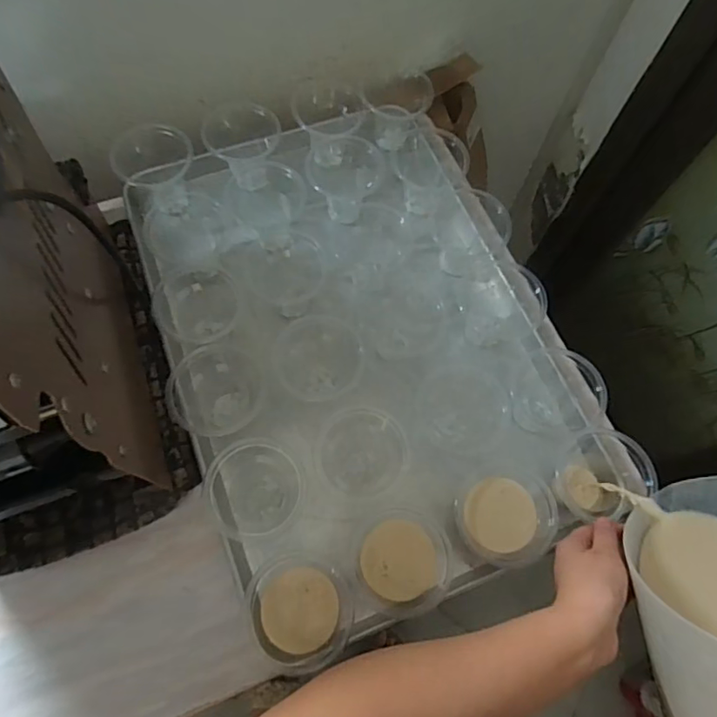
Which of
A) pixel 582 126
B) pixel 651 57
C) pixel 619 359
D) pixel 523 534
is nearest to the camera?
pixel 523 534

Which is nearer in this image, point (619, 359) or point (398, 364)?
point (398, 364)

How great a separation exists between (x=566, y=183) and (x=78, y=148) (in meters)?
0.915

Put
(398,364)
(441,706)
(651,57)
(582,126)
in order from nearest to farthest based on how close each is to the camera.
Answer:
(441,706)
(398,364)
(651,57)
(582,126)

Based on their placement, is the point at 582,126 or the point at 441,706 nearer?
the point at 441,706

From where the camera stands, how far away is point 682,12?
742mm

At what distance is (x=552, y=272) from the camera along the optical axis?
47.79 inches

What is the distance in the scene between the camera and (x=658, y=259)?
1002 millimetres

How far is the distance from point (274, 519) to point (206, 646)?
5.17 inches

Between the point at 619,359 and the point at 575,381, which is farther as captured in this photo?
the point at 619,359

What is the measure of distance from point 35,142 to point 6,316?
0.239 m

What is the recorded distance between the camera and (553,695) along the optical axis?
0.340 metres

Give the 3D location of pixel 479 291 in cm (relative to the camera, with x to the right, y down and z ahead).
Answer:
(14.9, -8.1, 62.5)

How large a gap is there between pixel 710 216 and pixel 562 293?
1.240ft

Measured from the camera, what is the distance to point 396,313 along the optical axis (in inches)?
24.65

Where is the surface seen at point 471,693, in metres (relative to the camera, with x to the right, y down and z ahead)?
(0.069, 0.205, 0.312)

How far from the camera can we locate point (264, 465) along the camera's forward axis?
0.543 metres

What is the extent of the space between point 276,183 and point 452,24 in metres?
0.548

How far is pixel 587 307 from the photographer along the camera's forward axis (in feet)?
3.888

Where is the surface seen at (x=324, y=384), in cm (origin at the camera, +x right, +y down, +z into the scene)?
(-3.8, 2.9, 57.8)

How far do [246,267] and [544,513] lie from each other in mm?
444

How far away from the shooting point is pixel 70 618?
0.493m

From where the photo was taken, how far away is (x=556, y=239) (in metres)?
1.165
